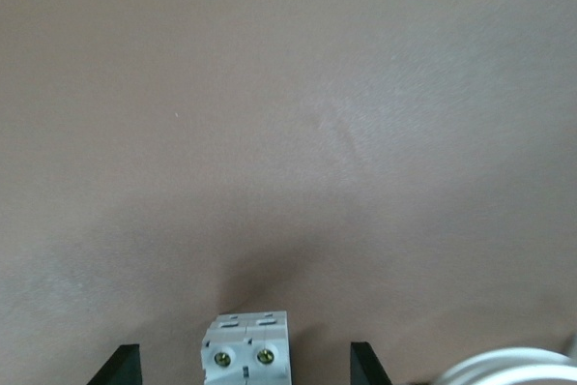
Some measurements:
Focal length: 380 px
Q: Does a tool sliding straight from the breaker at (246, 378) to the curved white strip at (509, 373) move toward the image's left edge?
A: no
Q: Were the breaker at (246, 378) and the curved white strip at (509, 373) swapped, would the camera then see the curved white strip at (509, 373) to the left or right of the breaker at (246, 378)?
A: left
